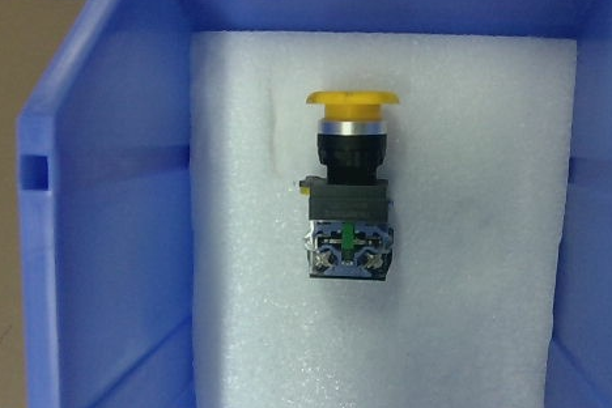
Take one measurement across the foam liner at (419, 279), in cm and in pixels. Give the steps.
True span ≈ 16.6 cm
Opposite edges: (195, 279), (553, 279)
Span in the image = 553 - 195 = 358 px
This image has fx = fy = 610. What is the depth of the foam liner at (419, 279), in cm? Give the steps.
Depth = focal length * true span / span in the image = 610 * 16.6 / 358 = 28.3 cm
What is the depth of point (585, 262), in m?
0.24
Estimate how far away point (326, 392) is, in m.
0.29
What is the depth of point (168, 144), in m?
0.26
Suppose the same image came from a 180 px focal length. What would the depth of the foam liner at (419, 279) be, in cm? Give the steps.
Depth = focal length * true span / span in the image = 180 * 16.6 / 358 = 8.3 cm
